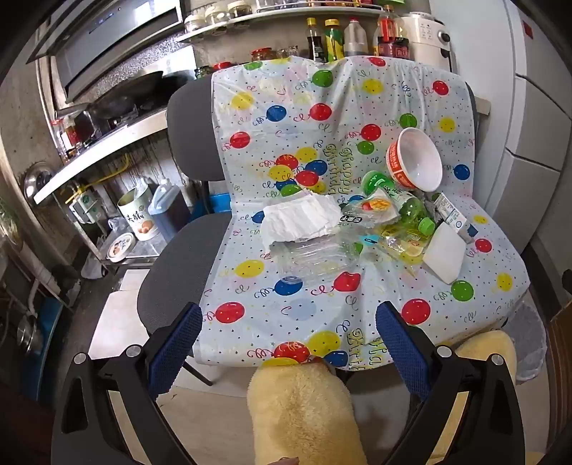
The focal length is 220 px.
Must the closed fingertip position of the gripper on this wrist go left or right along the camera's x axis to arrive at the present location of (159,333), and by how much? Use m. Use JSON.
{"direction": "left", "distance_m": 0.055}

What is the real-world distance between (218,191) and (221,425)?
108.6 cm

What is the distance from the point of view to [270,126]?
428mm

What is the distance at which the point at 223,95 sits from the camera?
0.403m

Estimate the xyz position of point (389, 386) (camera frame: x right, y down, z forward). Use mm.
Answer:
(326, 461, 547)

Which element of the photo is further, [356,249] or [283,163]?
[283,163]

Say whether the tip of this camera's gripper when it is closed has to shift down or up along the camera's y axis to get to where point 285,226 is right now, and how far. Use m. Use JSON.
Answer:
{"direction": "up", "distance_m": 0.067}

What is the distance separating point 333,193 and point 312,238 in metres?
0.180

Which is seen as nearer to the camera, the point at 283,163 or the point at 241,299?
the point at 241,299

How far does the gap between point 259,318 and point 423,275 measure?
0.911 ft

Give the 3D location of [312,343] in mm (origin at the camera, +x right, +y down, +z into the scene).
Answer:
(34, 134, 274)

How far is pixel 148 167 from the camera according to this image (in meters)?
1.010

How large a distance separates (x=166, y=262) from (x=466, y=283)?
1.948ft

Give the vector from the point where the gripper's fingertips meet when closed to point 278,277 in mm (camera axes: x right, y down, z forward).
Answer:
(-15, 21, 236)

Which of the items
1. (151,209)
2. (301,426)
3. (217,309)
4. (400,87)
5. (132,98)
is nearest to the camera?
(301,426)

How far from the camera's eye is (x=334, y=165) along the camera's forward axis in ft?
1.572

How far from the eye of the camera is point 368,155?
46.0 centimetres

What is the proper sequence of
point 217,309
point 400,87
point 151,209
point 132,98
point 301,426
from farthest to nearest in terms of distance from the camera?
point 151,209
point 132,98
point 400,87
point 217,309
point 301,426

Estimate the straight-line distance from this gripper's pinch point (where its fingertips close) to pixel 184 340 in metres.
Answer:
0.065

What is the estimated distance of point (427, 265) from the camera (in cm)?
33.3

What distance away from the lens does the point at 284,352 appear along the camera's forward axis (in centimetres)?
27.7

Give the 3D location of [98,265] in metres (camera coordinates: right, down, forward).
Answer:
(-1.261, 0.147, 1.058)

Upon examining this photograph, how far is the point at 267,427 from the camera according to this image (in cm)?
22.7

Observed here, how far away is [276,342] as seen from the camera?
282mm

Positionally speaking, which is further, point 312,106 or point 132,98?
point 132,98

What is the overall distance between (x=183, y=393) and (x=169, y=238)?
27.81 inches

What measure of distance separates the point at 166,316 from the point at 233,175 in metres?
0.352
